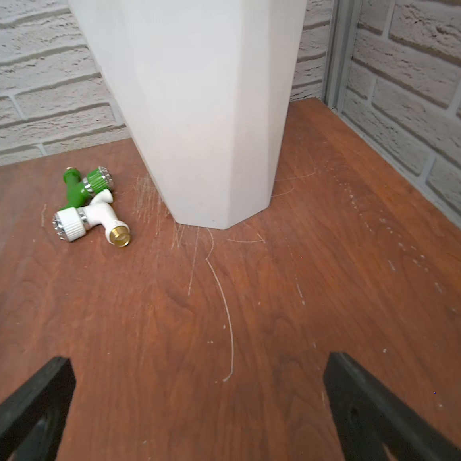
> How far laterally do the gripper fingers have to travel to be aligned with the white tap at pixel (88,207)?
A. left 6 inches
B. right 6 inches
A
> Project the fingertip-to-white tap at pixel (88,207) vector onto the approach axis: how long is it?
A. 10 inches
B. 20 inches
A
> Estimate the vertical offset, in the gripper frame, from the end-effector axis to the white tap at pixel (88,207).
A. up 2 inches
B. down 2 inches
B
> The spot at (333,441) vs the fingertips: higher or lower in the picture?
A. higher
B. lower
B
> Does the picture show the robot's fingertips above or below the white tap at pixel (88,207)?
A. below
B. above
A
